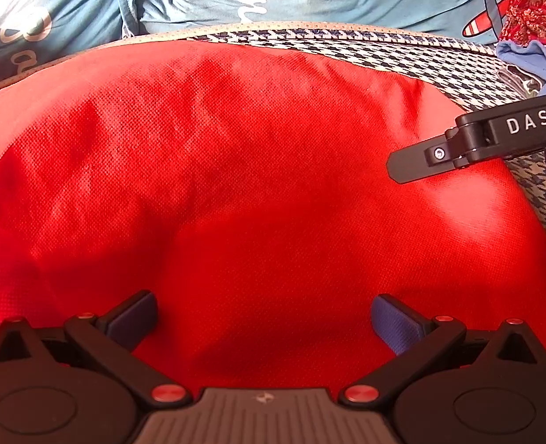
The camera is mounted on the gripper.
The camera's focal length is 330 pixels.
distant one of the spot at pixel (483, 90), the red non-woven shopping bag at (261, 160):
spot at pixel (483, 90)
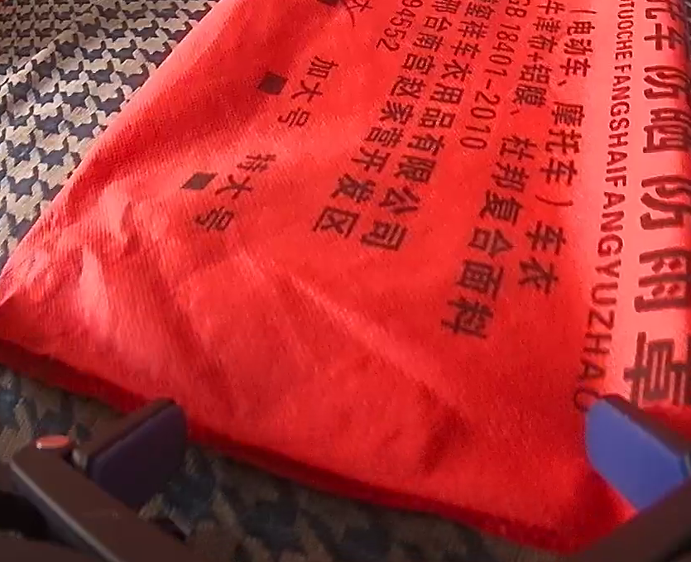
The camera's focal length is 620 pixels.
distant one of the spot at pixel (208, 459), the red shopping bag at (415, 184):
red shopping bag at (415, 184)
